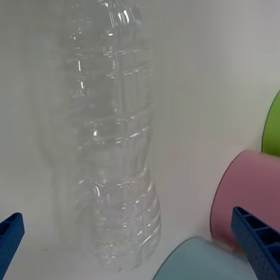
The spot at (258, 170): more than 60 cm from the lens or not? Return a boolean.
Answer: False
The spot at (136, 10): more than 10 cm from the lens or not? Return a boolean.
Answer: True
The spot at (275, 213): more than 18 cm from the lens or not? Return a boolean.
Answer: True
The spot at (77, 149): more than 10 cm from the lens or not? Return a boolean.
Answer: True
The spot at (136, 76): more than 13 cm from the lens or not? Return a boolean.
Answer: True
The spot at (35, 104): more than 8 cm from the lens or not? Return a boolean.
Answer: True
